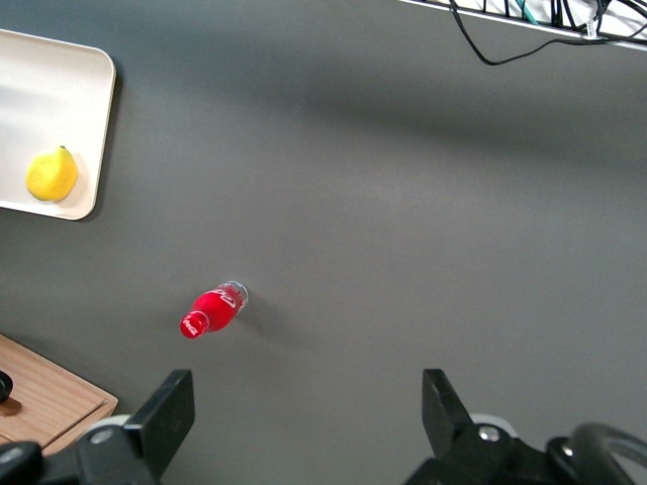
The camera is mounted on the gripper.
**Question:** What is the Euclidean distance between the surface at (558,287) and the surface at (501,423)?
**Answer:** 10.1 inches.

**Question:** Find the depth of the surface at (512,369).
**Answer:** 25.7 inches.

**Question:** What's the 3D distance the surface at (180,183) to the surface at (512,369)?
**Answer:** 24.0 inches.

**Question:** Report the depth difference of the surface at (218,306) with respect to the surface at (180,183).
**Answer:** -3.8 inches.

